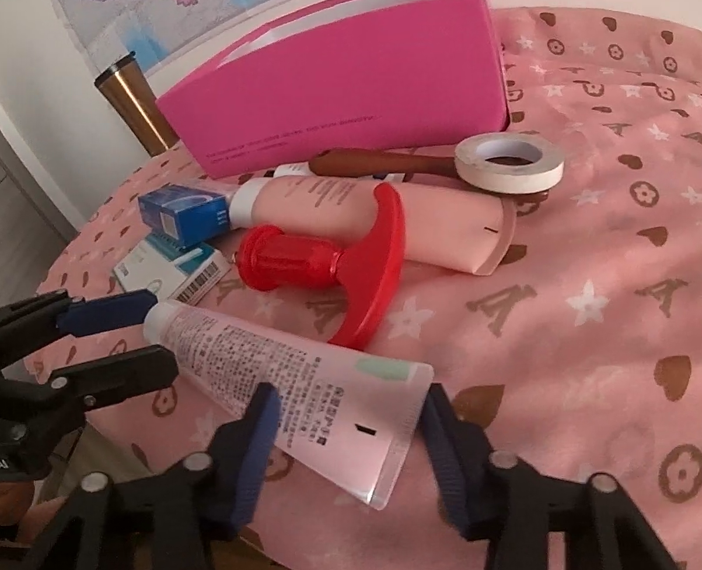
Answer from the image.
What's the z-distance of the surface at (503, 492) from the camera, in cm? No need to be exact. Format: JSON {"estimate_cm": 6}
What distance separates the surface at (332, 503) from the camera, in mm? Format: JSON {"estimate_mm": 110}
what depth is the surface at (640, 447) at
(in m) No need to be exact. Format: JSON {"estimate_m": 0.08}
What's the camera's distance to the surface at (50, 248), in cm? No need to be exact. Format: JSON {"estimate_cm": 106}
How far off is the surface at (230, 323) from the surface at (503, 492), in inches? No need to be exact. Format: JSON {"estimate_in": 5}
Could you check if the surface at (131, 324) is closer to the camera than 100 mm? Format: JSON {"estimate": false}
